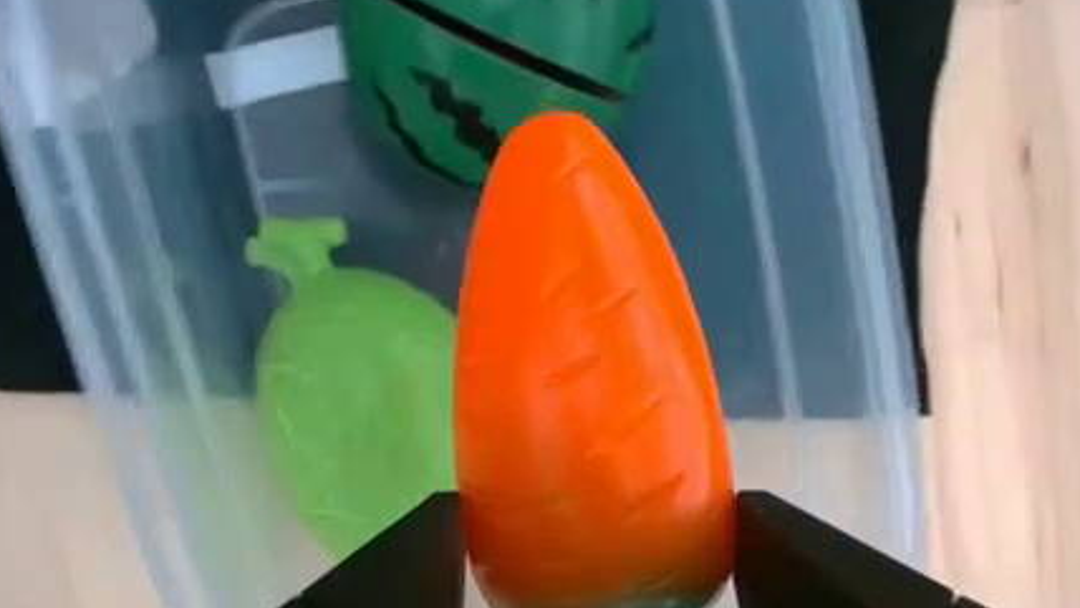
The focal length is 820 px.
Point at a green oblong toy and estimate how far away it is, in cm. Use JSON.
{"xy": [357, 344], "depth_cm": 15.9}
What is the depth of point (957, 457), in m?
0.25
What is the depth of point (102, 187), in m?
0.18
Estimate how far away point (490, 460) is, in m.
0.10
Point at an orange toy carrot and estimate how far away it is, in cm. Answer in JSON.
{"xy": [594, 457], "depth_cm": 9.6}
